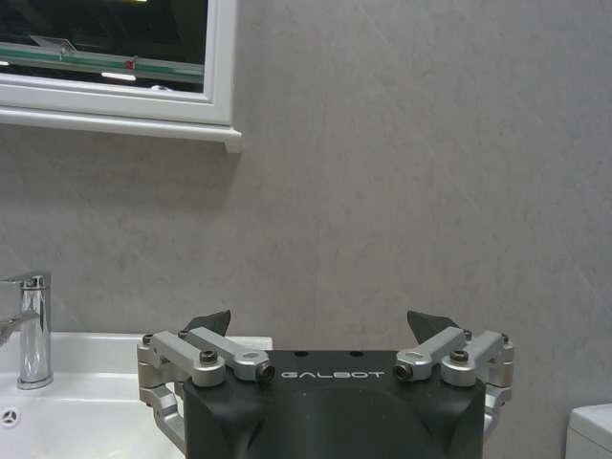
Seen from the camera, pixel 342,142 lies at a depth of 77.4 centimetres.
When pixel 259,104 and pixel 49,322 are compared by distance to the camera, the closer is pixel 49,322.
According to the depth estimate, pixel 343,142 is 77.4 centimetres from the camera.
